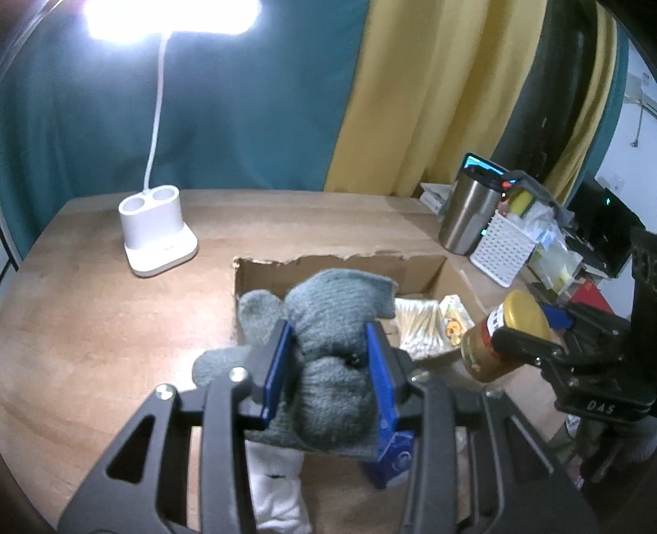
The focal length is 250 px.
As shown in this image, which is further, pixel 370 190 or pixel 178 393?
pixel 370 190

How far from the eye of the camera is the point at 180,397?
0.065 m

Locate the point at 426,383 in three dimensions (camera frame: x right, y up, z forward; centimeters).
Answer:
(3.2, -3.8, 7.1)

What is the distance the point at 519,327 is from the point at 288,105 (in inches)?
17.53

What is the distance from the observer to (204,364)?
0.339 feet

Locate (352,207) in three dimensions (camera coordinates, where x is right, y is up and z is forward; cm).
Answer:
(5.0, 12.0, 50.2)

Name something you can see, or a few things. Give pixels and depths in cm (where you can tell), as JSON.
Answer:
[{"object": "jar", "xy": [482, 352], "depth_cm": 15.8}, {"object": "grey knitted sock", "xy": [332, 321], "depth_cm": 11.5}, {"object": "blue carton", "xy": [390, 456], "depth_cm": 16.4}, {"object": "white lamp", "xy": [158, 234], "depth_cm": 28.4}, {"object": "open cardboard box", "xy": [339, 262]}]

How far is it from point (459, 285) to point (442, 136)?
455 millimetres

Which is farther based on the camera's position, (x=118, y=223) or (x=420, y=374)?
(x=118, y=223)

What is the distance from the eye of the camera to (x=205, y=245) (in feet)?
1.090

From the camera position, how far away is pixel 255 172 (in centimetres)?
45.4

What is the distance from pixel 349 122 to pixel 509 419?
0.485 meters

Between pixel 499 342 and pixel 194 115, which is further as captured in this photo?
pixel 194 115

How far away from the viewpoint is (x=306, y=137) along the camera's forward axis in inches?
16.79

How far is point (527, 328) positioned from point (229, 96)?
485 mm

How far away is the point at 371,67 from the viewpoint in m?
0.335

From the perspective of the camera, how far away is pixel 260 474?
0.117 m

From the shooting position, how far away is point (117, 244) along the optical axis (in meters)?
0.285
